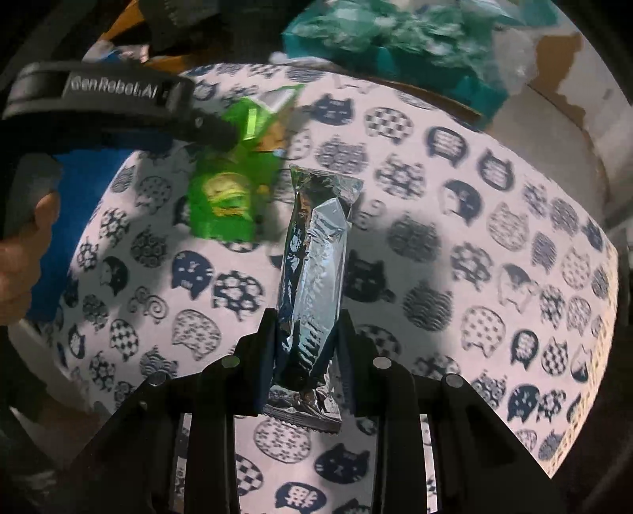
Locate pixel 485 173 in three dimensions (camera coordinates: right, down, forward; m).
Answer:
(0.151, -0.069, 0.156)

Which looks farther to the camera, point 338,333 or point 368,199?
point 368,199

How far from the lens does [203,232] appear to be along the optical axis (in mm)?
158

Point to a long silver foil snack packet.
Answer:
(312, 269)

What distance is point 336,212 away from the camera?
4.99 inches

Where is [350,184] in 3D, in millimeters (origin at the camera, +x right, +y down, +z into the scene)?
(26, -42, 138)

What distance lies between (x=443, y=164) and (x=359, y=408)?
0.188 meters

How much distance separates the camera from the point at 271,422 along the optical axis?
14.3cm

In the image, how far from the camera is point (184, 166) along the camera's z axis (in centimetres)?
19.9

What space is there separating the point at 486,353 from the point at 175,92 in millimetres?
246

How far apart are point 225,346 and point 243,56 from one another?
0.426m

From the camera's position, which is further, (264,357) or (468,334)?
(468,334)

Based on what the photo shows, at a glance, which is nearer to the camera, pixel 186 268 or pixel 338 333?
pixel 338 333

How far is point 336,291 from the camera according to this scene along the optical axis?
0.112 m

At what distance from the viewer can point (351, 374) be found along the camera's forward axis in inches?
2.93

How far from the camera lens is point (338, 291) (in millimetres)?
113

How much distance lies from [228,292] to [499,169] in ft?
0.808

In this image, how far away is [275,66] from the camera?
0.663ft
